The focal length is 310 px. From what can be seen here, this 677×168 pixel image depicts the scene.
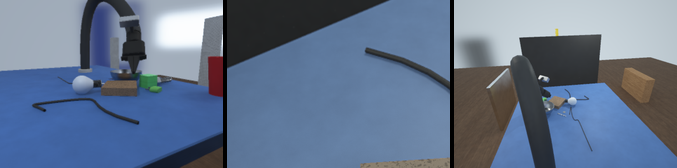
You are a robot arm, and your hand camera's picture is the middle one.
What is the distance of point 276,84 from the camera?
34.7 centimetres

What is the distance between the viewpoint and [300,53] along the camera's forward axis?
381mm

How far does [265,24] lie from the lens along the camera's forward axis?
24.38 inches

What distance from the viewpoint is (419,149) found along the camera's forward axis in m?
0.25
